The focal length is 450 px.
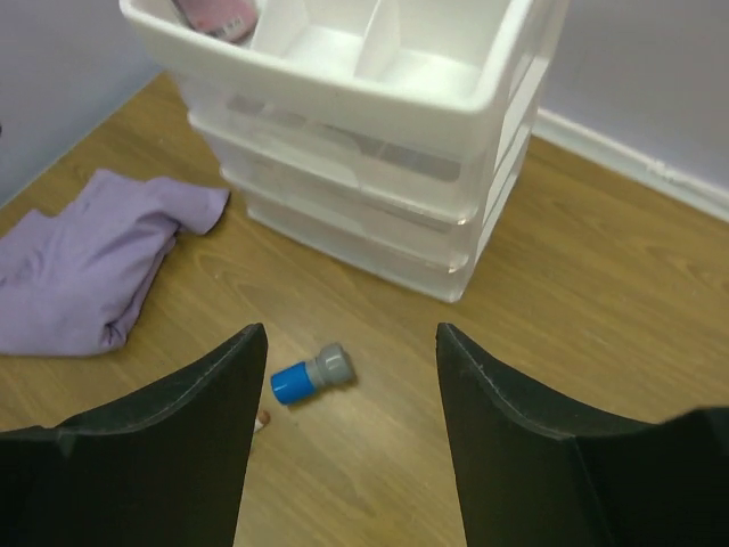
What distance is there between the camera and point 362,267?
0.42 meters

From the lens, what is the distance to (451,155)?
0.23 meters

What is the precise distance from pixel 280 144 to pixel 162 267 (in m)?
0.23

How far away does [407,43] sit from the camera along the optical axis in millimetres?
251

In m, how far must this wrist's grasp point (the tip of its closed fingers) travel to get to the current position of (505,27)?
0.15

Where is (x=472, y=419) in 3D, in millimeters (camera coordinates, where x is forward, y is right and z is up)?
(93, 22, -30)

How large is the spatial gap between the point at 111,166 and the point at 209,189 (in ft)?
0.48

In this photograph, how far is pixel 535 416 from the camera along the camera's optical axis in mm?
73

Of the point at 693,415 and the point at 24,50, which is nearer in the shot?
the point at 693,415

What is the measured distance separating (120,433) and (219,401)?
0.04m

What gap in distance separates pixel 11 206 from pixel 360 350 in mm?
452

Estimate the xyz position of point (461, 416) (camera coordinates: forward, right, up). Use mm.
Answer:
(102, 21, -32)

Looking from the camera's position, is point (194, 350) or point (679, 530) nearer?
point (679, 530)

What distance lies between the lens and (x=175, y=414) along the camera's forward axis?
78mm

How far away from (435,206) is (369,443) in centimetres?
19.9

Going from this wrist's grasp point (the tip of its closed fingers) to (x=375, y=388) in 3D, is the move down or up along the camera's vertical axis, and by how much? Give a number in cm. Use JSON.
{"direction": "down", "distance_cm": 7.5}

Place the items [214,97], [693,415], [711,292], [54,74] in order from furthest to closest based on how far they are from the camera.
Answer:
[54,74], [711,292], [214,97], [693,415]

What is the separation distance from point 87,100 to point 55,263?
271mm

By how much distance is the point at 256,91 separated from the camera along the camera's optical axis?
10.04 inches

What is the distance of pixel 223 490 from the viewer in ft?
0.33

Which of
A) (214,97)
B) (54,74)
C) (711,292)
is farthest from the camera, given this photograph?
(54,74)

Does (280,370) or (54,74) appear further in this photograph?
(54,74)

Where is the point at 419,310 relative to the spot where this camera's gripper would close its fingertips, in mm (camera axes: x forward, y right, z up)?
(253, 53, -11)

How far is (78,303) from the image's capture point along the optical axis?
1.307ft

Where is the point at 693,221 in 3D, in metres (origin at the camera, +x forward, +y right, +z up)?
(0.407, 0.300, 0.050)

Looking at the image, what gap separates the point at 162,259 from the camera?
0.45 meters

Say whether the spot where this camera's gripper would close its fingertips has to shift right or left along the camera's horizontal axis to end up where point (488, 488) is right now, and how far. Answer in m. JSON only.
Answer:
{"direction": "right", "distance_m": 0.028}
